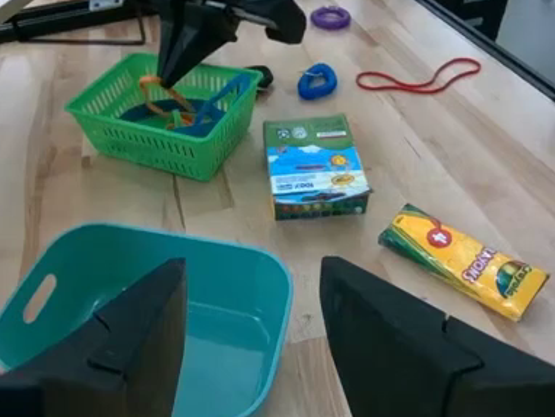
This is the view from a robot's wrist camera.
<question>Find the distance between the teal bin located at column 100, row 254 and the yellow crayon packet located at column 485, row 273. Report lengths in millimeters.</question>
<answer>Best guess: 244 millimeters.</answer>
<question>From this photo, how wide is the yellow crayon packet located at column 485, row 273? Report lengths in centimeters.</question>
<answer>Probably around 3.3 centimeters.</answer>
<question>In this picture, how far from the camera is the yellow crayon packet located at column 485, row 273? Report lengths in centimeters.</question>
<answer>It's roughly 28.9 centimeters from the lens.</answer>
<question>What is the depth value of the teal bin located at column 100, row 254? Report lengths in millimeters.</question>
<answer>Depth: 310 millimeters.</answer>
